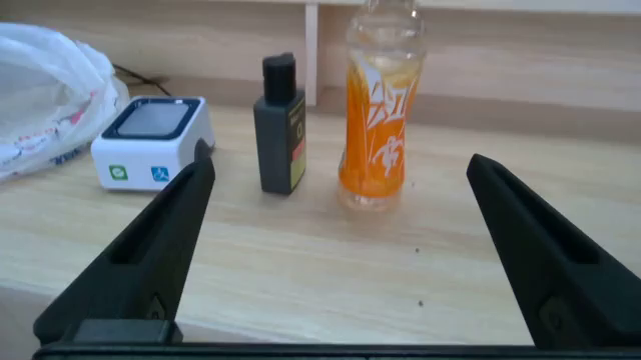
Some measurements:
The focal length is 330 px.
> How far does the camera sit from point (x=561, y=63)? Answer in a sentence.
From where the picture was taken, point (x=561, y=63) is about 0.524 metres away.
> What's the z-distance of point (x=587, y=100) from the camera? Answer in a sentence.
Measured from the camera, point (x=587, y=100) is 0.549 metres away.
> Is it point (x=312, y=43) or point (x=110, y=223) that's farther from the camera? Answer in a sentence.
For point (x=312, y=43) versus point (x=110, y=223), the deeper object is point (x=312, y=43).
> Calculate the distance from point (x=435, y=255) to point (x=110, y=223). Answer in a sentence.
As the crow flies, point (x=435, y=255) to point (x=110, y=223) is 0.317 metres.
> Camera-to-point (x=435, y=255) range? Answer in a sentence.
The z-distance from the camera to point (x=435, y=255) is 0.302 metres.
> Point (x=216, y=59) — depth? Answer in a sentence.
Point (x=216, y=59) appears at a camera distance of 0.665 metres.
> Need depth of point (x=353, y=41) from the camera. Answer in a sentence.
Judging by eye, point (x=353, y=41) is 0.263 metres from the camera.
